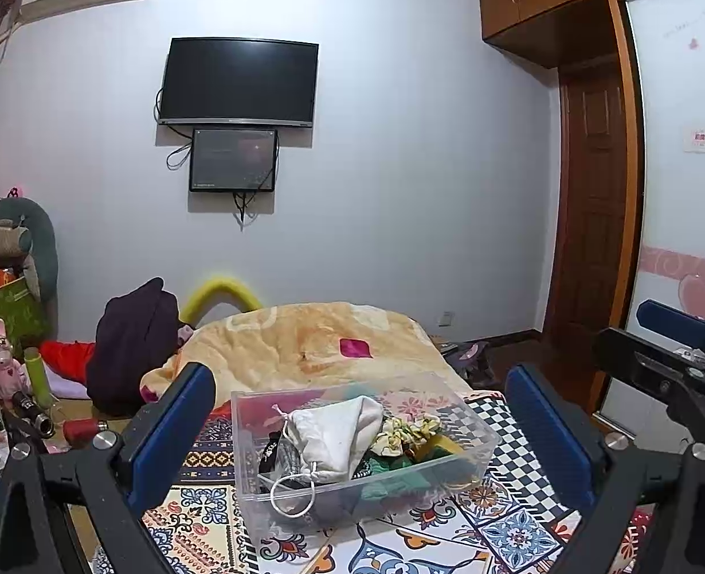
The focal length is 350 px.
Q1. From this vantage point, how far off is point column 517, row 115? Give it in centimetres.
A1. ~196 centimetres

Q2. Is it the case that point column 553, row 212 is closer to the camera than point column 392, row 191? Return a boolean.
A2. false

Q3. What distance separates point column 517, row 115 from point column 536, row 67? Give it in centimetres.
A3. ~49 centimetres

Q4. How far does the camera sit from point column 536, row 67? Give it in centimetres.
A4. ~192 centimetres

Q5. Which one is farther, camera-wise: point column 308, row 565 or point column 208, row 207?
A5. point column 208, row 207

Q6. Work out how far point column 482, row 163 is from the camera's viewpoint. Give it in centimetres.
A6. ~194 centimetres

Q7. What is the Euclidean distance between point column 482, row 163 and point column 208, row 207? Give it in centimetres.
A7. ~157 centimetres

